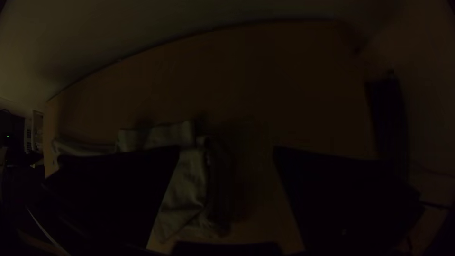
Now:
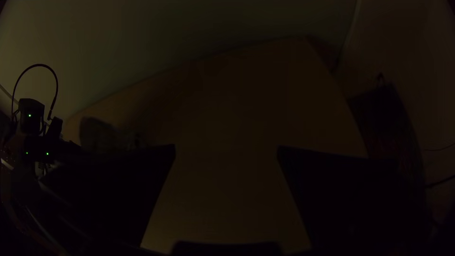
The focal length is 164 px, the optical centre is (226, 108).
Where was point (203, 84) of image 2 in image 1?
[192, 77]
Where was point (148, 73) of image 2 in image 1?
[121, 51]
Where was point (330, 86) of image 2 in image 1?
[362, 107]
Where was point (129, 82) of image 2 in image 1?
[99, 62]
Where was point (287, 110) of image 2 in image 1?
[307, 137]
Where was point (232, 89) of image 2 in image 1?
[235, 92]
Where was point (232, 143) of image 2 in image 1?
[229, 175]
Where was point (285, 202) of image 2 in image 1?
[282, 240]
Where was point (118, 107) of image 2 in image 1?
[89, 97]
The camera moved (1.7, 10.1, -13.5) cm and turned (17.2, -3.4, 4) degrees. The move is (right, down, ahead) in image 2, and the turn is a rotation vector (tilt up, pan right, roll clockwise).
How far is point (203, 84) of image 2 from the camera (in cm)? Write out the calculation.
In image 1: (192, 77)
Lens distortion: small
With the camera's turn undone = (192, 77) rotated by (-17.2, 3.4, -4) degrees = (202, 129)
Disparity in y = 129 - 84 = 45 px
Pixels from centre = 129 - 108 = 21 px
Depth = (focal length * move down - pixels from centre * move ahead) / disparity = (164 * 10.1 - 21 * (-13.5)) / 45 = (1656.4 - (-283.5)) / 45 = 1939.9 / 45 = 43.1 cm
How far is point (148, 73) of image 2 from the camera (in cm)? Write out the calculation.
In image 1: (121, 51)
Lens distortion: too large to triangulate
Depth by eye ≈ 51.7 cm
